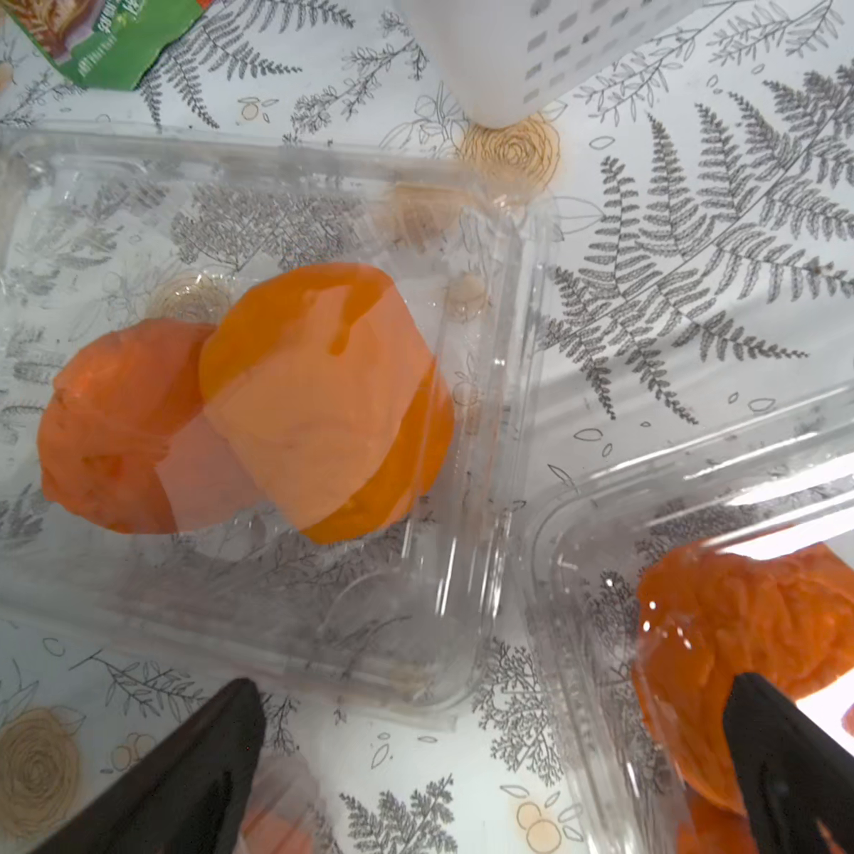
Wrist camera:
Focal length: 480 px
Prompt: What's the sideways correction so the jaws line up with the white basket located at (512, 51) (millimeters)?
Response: right by 7

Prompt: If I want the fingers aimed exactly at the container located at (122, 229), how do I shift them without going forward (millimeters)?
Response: left by 159 and up by 65

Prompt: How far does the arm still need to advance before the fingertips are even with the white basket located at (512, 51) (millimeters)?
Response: 107

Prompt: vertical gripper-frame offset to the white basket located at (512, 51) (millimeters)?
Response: up by 115

